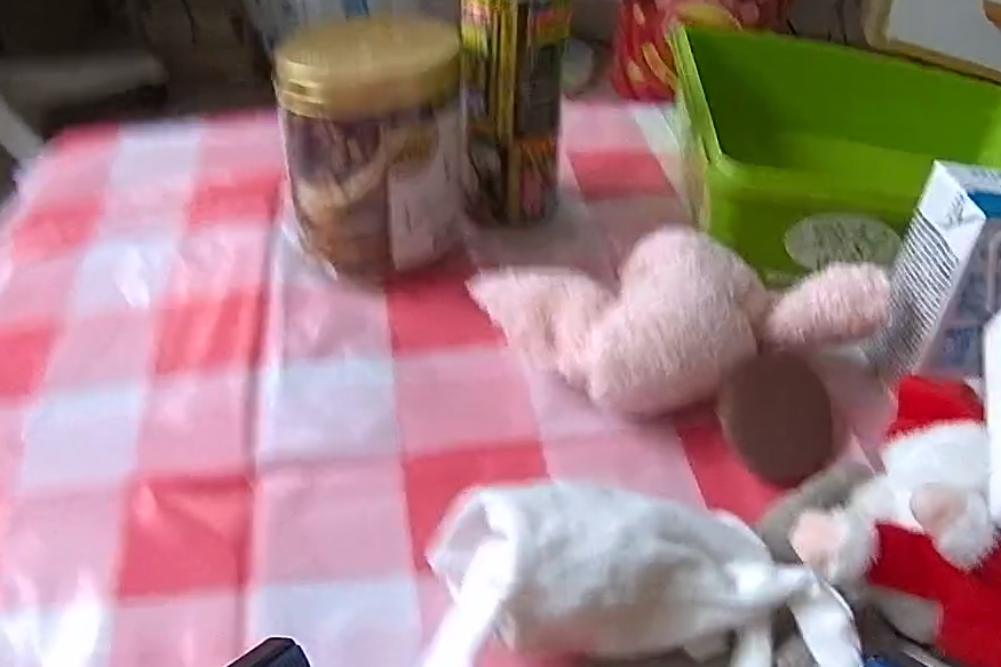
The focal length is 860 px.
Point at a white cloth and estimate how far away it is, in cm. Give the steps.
Pixel: (613, 568)
Edge pixels: (451, 603), (825, 584)
Size in pixels = √((825 − 451)² + (603 − 584)²) = 374 px
Physical size ≈ 10.8 cm
Distance from the camera = focal length × physical size ÷ size in pixels = 860 × 10.8 ÷ 374 = 24.8 cm
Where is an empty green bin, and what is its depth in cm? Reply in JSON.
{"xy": [833, 144], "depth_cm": 53.5}
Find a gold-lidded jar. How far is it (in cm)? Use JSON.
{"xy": [371, 144], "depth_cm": 33.1}
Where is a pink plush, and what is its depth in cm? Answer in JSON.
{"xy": [661, 328], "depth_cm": 31.2}
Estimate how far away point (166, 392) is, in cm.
33.1
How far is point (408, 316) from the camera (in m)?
0.374
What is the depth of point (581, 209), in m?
0.444
